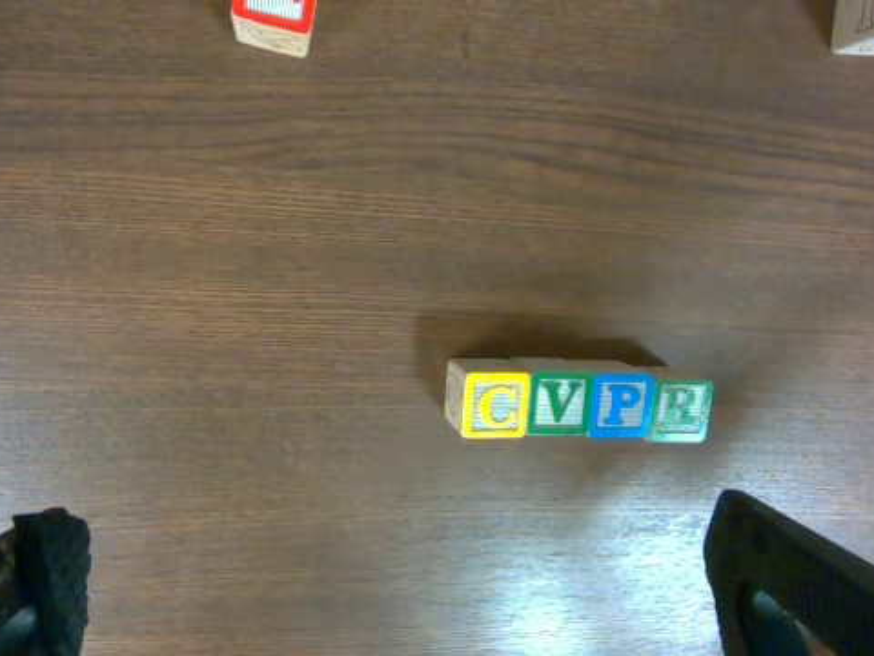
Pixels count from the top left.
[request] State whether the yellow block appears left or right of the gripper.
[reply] Right
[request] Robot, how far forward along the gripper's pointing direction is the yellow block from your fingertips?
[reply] 152mm
